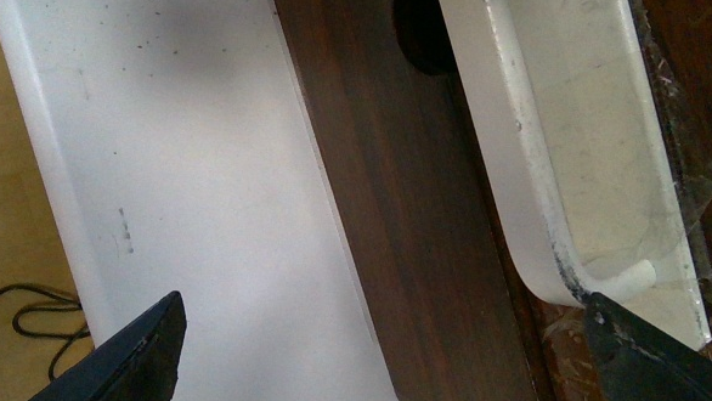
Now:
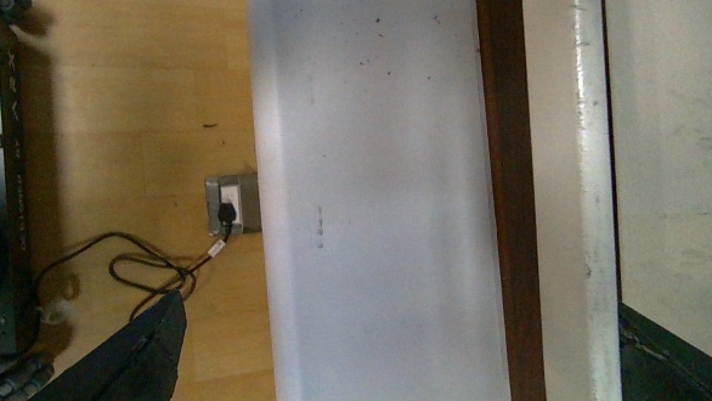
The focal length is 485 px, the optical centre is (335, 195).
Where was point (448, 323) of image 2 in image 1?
[299, 302]
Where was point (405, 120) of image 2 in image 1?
[204, 99]
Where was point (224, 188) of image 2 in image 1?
hidden
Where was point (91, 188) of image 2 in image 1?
out of view
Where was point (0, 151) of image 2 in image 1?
out of view
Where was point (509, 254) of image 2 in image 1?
[346, 217]
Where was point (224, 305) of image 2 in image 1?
hidden
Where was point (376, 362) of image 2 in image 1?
[224, 362]
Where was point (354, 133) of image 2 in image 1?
[146, 122]
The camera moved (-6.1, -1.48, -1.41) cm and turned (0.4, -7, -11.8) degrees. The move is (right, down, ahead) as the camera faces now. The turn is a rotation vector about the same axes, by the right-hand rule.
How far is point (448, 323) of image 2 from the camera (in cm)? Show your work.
In image 1: (299, 302)
Lens distortion: small
Without the rotation = (299, 302) rotated by (-0.4, 7, 11.8) degrees = (336, 302)
Disparity in x = 336 - 448 = -112 px
Pixels from centre = 336 - 335 = 1 px
Depth = (focal length * move right - pixels from centre * move ahead) / disparity = (485 * (-6.1) - 1 * (-1.41)) / (-112) = (-2958.5 - (-1.41)) / (-112) = -2957.09 / (-112) = 26.4 cm
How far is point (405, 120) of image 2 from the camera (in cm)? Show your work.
In image 1: (204, 99)
Lens distortion: small
Without the rotation = (204, 99) rotated by (-0.4, 7, 11.8) degrees = (287, 86)
Disparity in x = 287 - 405 = -118 px
Pixels from centre = 287 - 335 = -48 px
Depth = (focal length * move right - pixels from centre * move ahead) / disparity = (485 * (-6.1) - (-48) * (-1.41)) / (-118) = (-2958.5 - 67.68) / (-118) = -3026.18 / (-118) = 25.6 cm
